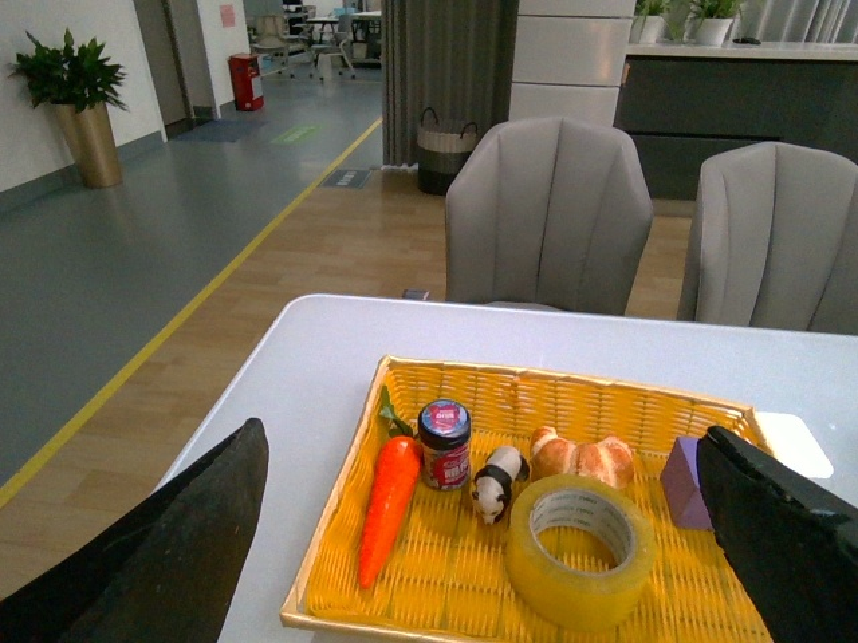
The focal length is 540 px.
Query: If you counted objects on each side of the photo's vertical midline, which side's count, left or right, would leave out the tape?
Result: left
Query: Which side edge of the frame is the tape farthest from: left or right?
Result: left
